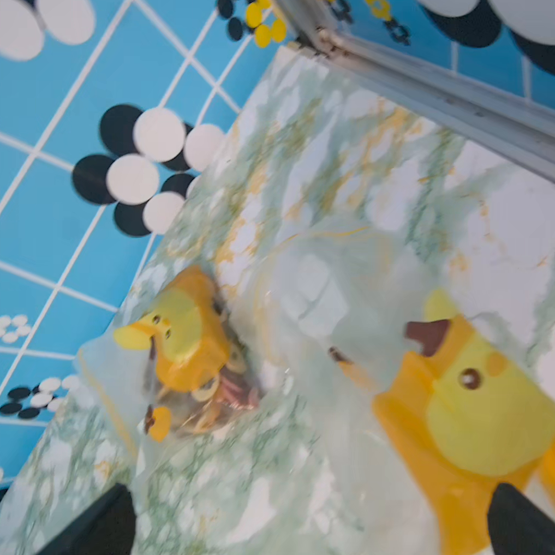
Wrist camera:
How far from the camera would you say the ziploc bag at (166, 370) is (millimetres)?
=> 325
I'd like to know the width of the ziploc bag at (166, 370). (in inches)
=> 4.6
